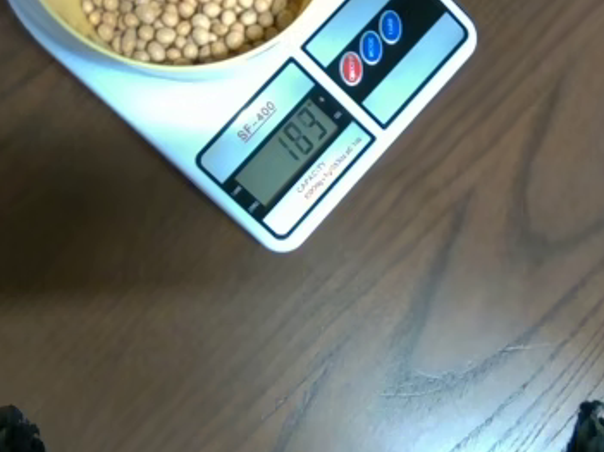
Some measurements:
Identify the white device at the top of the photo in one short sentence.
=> It is a digital kitchen scale.
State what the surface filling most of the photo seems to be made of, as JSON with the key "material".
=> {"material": "wood"}
Range to the display at (307, 131)? (Unit: centimeters) Answer in a sentence.
=> The display at (307, 131) is at a depth of 26.3 cm.
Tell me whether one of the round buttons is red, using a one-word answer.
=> Yes
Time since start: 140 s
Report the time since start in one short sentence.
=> The time since start is 140 s.
